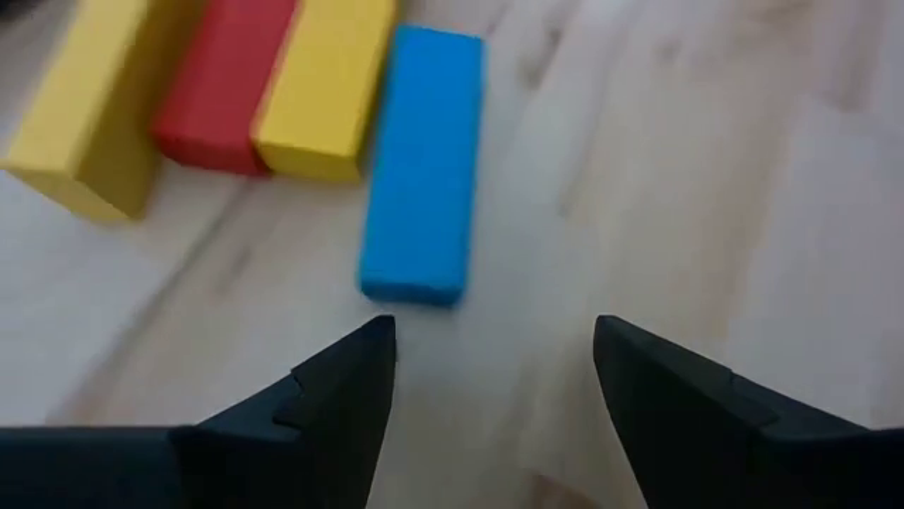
Operator: If the robot pushed the red block at x=226, y=82 sideways toward the blue block at x=418, y=164, would it push to the left or right, as seen by the camera?
Robot: right
Operator: From the camera's view, does the yellow block at x=328, y=86 add to the count of things on the gripper's left side?
Robot: yes
Operator: If the photo were rotated 90 degrees clockwise, would the blue block at x=418, y=164 appear above or below the red block at x=226, y=82?
Robot: below
